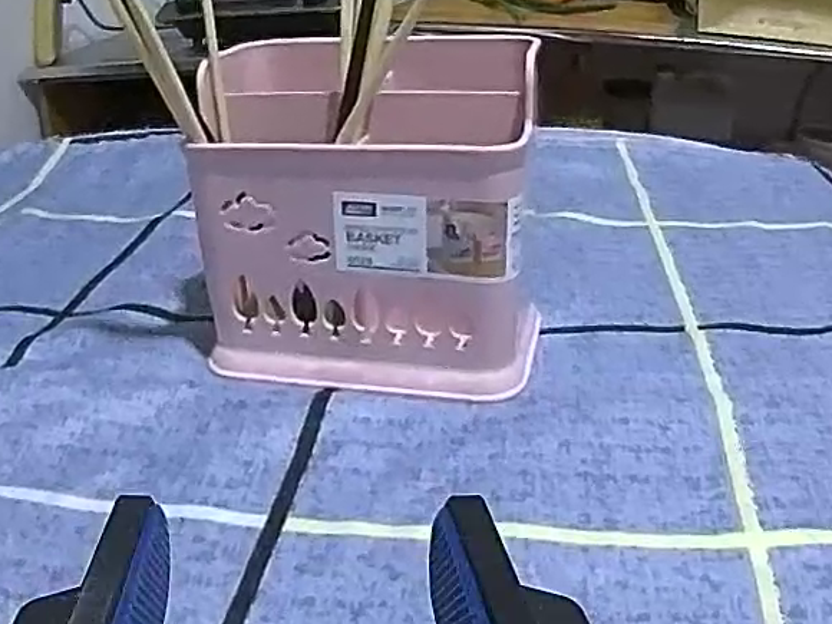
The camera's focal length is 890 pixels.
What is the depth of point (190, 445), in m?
0.35
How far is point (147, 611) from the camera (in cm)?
10.5
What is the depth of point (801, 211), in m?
0.53
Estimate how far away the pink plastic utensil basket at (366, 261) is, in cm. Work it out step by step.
Physical size ≈ 13.7 cm
Opposite edges: (195, 218), (520, 218)
Size in pixels = 520 - 195 = 325 px
Depth = focal length · physical size / size in pixels = 890 · 13.7 / 325 = 37.5 cm
